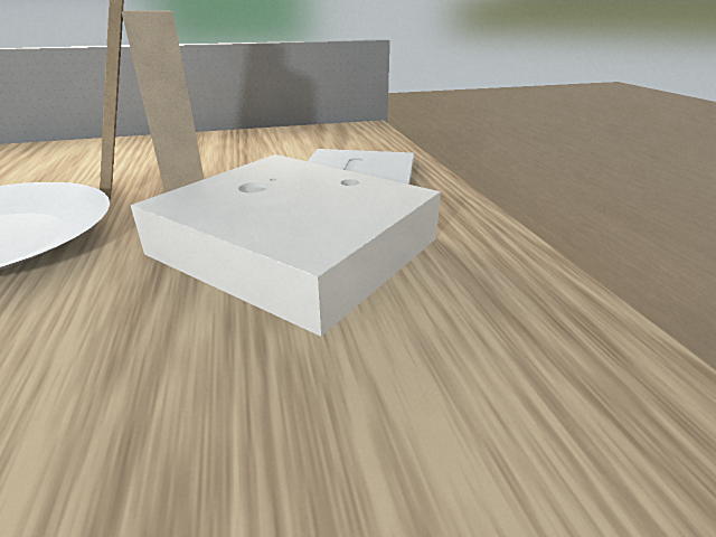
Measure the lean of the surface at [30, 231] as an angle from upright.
90°
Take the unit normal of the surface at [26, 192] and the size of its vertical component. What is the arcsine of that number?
66°
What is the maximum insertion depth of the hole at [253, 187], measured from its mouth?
5 mm
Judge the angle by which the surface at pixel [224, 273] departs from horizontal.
90°
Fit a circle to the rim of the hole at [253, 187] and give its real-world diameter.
30 mm
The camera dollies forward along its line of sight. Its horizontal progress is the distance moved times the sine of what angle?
59°
